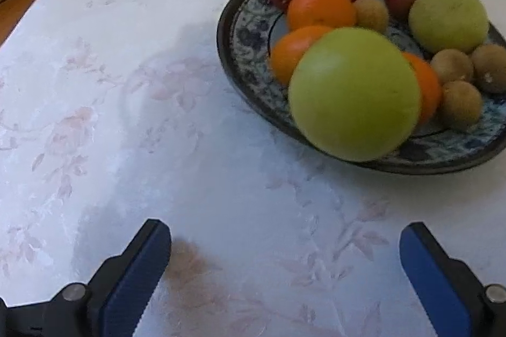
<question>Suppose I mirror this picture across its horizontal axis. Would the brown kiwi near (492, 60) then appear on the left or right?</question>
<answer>right</answer>
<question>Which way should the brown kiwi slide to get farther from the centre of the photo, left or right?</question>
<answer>right</answer>
